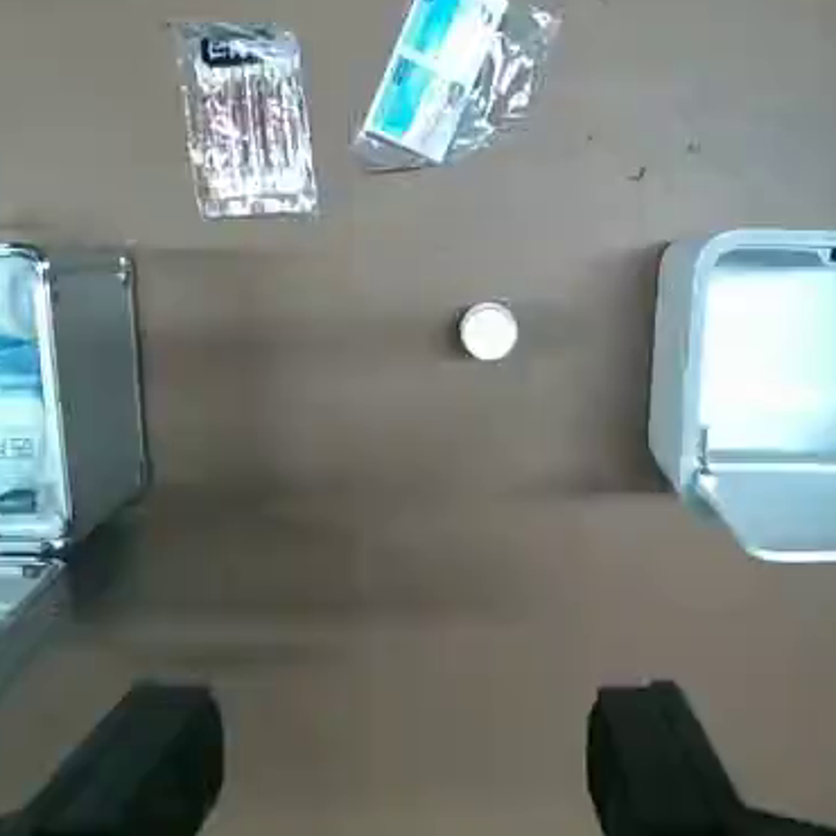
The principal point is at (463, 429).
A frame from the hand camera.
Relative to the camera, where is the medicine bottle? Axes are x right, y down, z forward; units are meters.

(0.016, -0.054, 0.494)

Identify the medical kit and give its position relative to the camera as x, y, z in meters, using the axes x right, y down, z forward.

(-0.207, -0.017, 0.490)

